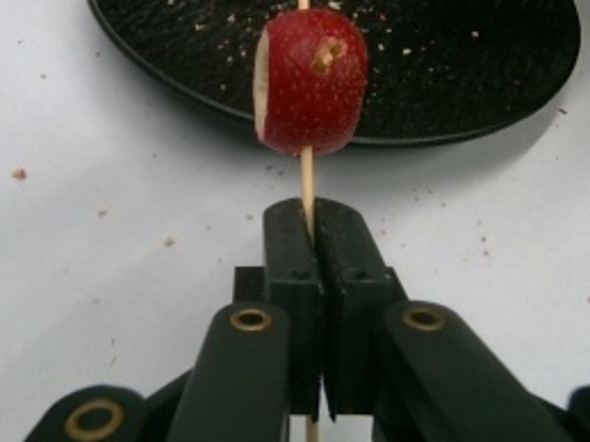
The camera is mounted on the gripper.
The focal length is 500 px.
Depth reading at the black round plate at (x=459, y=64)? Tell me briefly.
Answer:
Roughly 20.2 centimetres.
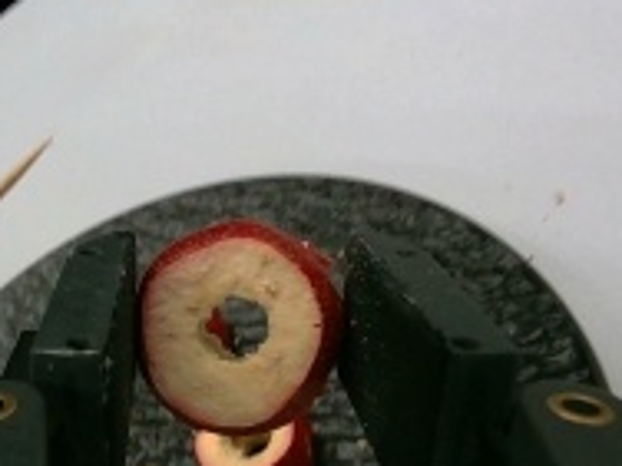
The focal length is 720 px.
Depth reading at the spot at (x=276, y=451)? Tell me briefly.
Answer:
Roughly 16.9 centimetres.
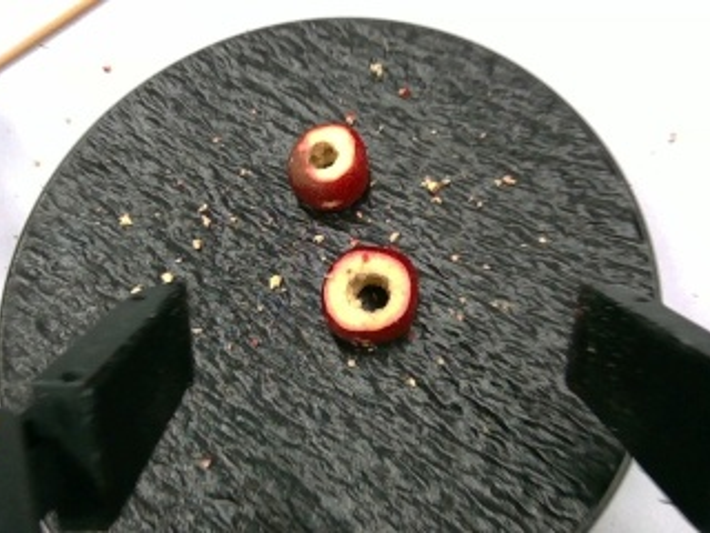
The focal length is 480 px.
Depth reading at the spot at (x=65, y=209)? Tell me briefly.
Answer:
Roughly 17.4 centimetres.
